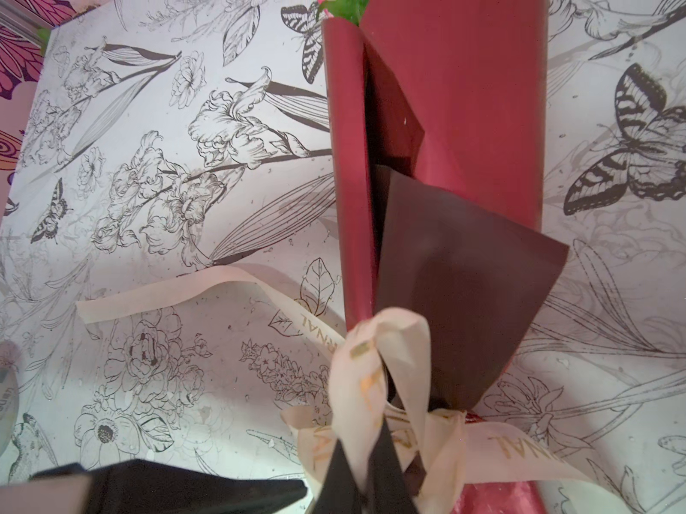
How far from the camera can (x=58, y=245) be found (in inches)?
15.37

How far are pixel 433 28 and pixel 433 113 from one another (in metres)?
0.04

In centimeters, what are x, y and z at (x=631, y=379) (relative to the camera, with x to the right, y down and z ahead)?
(14.8, 5.9, 14.0)

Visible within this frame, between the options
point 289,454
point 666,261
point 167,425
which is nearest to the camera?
point 666,261

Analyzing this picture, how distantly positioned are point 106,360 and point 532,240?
0.39 metres

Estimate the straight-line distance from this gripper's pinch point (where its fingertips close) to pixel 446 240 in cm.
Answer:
6.8

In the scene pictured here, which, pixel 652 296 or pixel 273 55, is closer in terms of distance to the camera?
pixel 652 296

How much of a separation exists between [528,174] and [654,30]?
13.9 cm

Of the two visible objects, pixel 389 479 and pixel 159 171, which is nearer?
pixel 389 479

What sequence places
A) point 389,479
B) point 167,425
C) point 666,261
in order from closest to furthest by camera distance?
point 389,479, point 666,261, point 167,425

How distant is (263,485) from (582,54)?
0.29 m

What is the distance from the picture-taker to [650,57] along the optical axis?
0.507 ft

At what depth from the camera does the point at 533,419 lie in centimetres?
15.5

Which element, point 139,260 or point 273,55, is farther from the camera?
point 139,260

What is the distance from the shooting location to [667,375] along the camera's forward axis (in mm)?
134

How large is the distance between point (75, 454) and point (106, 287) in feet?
0.51

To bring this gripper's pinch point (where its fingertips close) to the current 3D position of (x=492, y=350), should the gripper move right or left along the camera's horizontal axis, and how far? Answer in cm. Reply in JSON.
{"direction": "right", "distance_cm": 5.6}

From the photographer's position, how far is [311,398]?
0.698 feet

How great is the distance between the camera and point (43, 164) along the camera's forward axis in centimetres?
44.3

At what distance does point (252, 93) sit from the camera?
28.8 cm

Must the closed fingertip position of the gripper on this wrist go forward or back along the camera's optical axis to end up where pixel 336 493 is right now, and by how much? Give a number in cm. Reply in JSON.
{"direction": "back", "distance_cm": 3.4}

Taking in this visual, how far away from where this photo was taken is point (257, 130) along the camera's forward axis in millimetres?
277

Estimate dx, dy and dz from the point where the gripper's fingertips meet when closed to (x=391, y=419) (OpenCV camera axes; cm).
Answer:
(1.6, 1.8, 3.1)

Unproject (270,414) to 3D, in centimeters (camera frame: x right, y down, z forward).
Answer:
(-5.3, 11.1, 22.5)

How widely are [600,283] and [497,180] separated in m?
0.10

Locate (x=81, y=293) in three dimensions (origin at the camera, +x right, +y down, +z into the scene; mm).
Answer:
(-296, 38, 353)

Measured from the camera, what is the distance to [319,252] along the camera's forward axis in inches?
9.00
